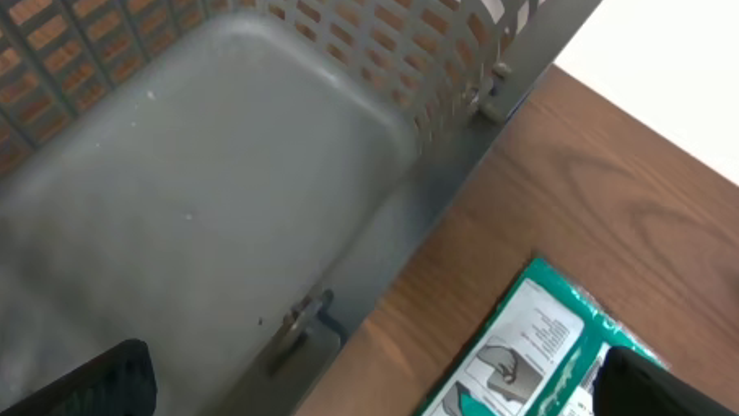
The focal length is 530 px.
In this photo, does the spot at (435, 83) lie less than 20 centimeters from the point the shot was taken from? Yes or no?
No

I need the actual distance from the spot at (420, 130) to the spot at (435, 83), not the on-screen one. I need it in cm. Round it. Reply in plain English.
Somewhere around 6 centimeters.

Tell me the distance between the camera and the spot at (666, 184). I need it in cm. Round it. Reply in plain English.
Looks like 52 centimeters.

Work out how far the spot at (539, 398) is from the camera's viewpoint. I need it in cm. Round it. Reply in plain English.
The spot at (539, 398) sits about 41 centimeters away.

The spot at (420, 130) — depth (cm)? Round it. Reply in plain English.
Somewhere near 46 centimeters.

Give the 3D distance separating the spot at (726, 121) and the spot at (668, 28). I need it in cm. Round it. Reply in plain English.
That's roughly 11 centimeters.

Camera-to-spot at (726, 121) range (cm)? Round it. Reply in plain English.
It's about 49 centimeters away.

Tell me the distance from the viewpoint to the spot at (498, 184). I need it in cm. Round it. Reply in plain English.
I'd estimate 49 centimeters.

